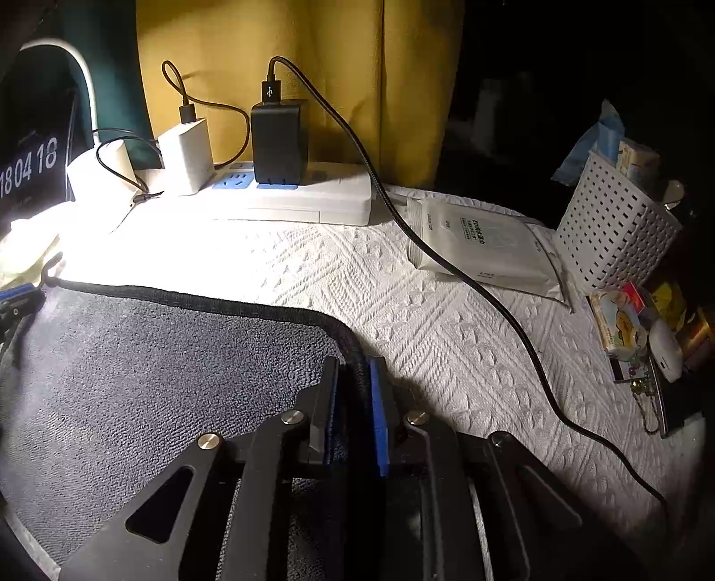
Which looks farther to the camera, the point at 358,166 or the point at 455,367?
the point at 358,166

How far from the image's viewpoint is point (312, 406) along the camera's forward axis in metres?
0.083

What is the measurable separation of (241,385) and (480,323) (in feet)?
0.470

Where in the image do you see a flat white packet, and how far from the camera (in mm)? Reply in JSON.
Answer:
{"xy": [483, 246], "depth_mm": 188}

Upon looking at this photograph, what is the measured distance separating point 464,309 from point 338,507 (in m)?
0.138

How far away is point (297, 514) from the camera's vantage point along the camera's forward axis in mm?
80

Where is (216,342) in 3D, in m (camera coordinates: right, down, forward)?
(-0.072, 0.026, 0.130)

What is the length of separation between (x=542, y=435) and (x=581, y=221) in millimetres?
211

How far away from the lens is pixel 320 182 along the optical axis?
0.216 metres

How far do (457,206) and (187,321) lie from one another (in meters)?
0.228

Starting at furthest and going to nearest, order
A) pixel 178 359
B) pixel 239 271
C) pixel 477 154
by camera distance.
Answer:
pixel 477 154 → pixel 239 271 → pixel 178 359

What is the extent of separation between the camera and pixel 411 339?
0.153 meters

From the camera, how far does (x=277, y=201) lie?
0.204 meters

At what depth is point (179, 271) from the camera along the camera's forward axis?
16.8cm

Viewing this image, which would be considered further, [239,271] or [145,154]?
[145,154]

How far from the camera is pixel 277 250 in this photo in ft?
0.628

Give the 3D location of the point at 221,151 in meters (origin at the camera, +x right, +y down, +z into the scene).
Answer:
(-0.144, -0.153, 0.246)

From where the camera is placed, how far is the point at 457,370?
0.141 metres
